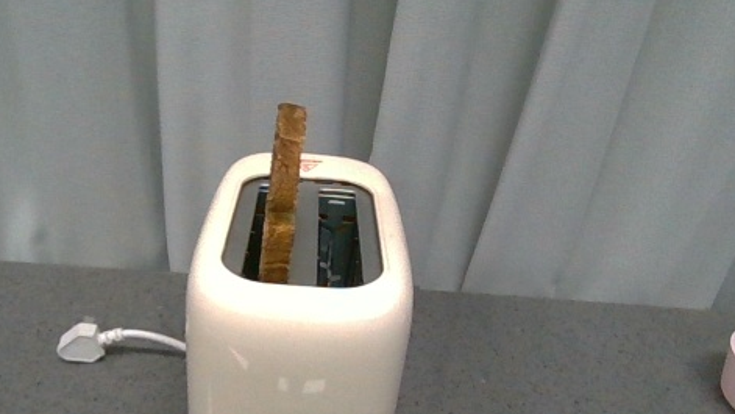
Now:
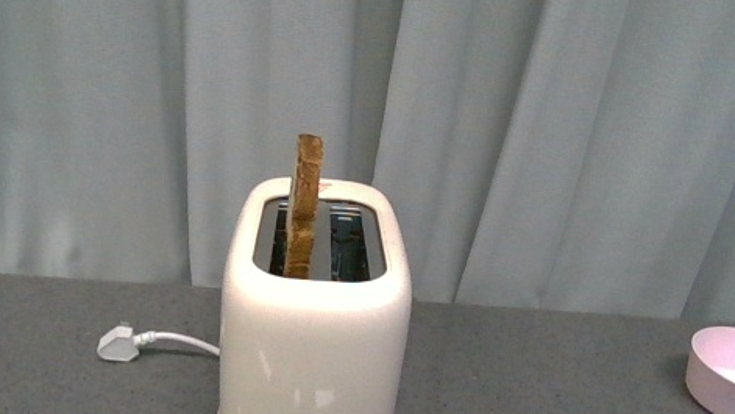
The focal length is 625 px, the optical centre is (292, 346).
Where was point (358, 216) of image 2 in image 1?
[352, 199]
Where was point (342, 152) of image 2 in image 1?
[336, 122]
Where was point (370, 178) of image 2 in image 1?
[368, 153]
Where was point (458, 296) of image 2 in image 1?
[465, 283]
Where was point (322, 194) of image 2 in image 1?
[310, 174]
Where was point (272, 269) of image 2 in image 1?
[246, 269]
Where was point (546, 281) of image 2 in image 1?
[564, 269]
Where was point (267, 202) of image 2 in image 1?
[245, 183]
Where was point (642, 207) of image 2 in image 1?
[675, 186]
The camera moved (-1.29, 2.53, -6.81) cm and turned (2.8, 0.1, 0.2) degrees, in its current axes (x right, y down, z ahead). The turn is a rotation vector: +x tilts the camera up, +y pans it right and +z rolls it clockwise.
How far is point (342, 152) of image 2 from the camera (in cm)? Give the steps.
Match in image 1: (336, 122)
Lens distortion: small
Without the rotation = (336, 122) rotated by (-2.8, -0.1, -0.2) degrees = (333, 156)
Disparity in x = 333 − 342 = -9 px, too small to triangulate
Estimated depth ≈ 63.5 cm
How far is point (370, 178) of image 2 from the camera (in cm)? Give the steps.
Match in image 1: (368, 153)
Lens distortion: small
Without the rotation = (368, 153) rotated by (-2.8, -0.1, -0.2) degrees = (365, 186)
Disparity in y = 186 − 178 = 8 px, too small to triangulate
Estimated depth ≈ 66.7 cm
